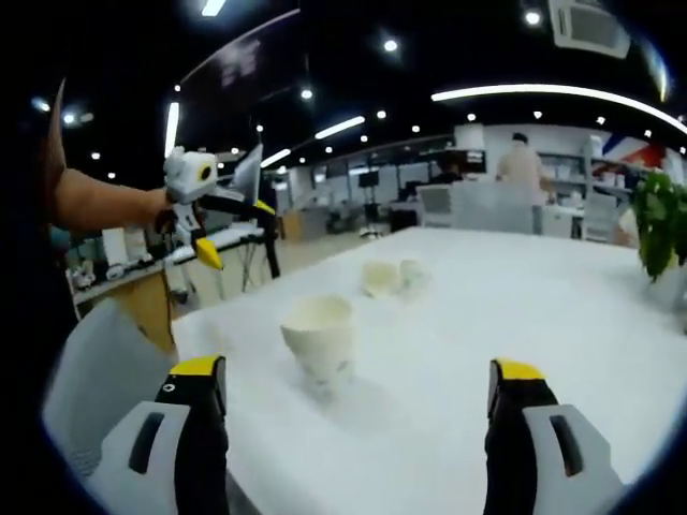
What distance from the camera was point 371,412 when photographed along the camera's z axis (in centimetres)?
19.9

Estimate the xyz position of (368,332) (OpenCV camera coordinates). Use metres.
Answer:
(0.023, 0.113, 0.351)

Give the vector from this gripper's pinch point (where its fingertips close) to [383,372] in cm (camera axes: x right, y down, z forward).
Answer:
(2.5, 8.3, 13.0)

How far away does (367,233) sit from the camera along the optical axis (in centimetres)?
518.0

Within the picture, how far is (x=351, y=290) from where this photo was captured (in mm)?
519

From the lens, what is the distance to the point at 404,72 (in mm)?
2511

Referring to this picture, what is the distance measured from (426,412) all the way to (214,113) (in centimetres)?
90.0

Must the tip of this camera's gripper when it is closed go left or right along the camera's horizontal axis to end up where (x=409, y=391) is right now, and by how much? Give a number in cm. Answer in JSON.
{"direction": "right", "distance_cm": 5.1}

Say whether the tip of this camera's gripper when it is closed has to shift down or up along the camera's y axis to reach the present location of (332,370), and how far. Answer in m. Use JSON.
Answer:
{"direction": "down", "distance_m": 0.053}

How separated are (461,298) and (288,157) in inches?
232.26

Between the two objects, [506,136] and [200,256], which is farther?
[506,136]

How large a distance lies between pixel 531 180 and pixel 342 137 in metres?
4.696

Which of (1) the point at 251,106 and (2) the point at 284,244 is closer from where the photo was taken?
(1) the point at 251,106

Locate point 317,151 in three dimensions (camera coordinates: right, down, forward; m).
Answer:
(-0.943, -2.777, 5.261)

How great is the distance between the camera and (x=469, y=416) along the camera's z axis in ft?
0.547

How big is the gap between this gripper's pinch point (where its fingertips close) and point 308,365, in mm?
94

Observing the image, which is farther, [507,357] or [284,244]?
[284,244]

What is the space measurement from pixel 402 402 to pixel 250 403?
6.90 inches

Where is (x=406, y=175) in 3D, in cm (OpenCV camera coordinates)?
(128.4, -212.5, 526.6)

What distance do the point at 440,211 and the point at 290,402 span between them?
88.11 inches

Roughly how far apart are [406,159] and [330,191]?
209.0cm

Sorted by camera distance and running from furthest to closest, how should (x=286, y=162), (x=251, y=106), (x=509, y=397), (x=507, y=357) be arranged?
(x=286, y=162) → (x=251, y=106) → (x=507, y=357) → (x=509, y=397)

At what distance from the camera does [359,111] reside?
12.934 feet

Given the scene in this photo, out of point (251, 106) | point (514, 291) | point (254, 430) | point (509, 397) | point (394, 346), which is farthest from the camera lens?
point (251, 106)

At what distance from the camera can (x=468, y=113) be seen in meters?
3.707

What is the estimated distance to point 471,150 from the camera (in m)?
2.493

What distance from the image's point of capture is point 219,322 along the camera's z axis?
1.353ft
